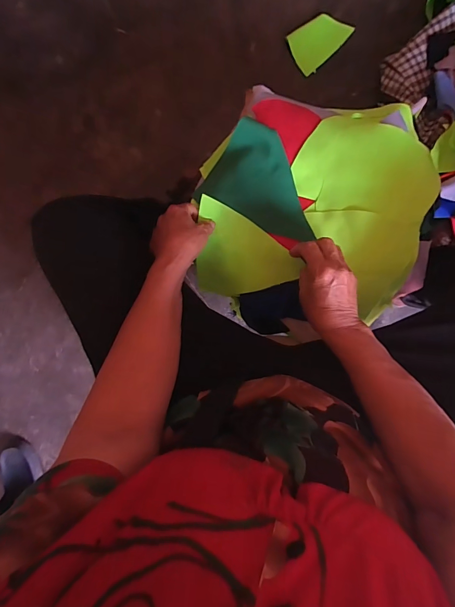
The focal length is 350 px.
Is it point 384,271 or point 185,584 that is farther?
point 384,271

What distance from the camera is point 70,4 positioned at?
853mm

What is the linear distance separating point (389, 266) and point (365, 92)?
548mm

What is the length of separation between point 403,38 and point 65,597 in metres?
1.121

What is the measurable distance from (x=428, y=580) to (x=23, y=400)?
3.181 ft

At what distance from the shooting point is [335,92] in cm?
81.5

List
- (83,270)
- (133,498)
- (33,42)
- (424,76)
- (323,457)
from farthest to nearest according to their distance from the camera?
(33,42) > (424,76) > (83,270) > (323,457) > (133,498)

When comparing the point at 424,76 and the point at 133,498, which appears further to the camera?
the point at 424,76

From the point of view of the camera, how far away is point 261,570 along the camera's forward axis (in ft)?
0.678

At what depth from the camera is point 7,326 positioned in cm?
92.3

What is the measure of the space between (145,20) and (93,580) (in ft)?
3.495

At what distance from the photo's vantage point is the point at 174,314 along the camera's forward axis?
41.1cm

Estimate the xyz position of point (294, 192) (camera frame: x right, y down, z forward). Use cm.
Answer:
(9.6, -16.0, 49.6)

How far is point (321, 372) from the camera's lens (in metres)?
0.516

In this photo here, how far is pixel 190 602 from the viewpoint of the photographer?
0.189 metres

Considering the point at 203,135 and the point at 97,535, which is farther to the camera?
the point at 203,135

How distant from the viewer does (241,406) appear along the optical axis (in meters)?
0.356

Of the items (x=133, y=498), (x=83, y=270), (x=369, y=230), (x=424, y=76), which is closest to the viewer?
(x=133, y=498)

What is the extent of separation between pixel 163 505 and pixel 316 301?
0.895 feet

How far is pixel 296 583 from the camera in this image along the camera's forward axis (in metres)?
0.201

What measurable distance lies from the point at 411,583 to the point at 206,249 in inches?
16.96

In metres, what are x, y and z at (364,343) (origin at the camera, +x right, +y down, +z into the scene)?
(0.155, 0.046, 0.393)

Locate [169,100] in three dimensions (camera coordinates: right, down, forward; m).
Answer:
(-0.140, -0.494, 0.841)
